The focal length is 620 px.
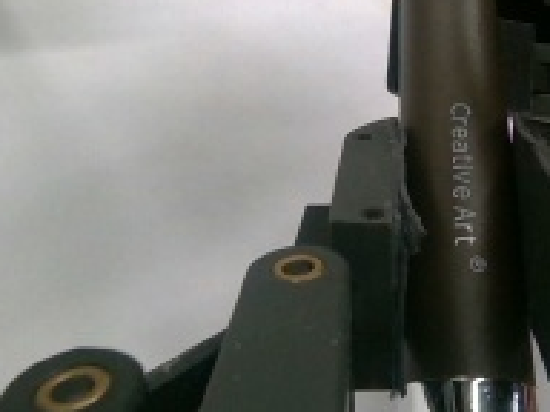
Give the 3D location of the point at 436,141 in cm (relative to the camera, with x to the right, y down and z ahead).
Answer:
(2.4, -1.0, 9.0)

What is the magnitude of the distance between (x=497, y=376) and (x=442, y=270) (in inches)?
0.62

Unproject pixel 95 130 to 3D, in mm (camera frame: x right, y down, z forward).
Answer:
(-52, -23, 197)

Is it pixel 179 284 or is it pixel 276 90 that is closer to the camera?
pixel 179 284

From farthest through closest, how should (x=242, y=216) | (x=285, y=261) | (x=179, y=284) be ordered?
(x=242, y=216)
(x=179, y=284)
(x=285, y=261)

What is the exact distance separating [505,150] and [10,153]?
138 millimetres

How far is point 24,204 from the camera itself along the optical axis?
173mm

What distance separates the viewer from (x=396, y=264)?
7.5cm

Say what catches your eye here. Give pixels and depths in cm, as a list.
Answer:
- brush handle [459,110]: 8.9 cm

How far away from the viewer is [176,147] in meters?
0.208

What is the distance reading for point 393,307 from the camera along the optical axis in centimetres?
7.5

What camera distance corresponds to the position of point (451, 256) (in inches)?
3.37

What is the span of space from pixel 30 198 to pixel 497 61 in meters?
0.128

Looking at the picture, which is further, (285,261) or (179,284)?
(179,284)

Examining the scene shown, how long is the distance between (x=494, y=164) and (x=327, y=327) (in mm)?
41

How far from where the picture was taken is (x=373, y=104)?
0.277 m

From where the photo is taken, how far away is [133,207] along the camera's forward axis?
188 millimetres

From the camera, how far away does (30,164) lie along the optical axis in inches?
7.10
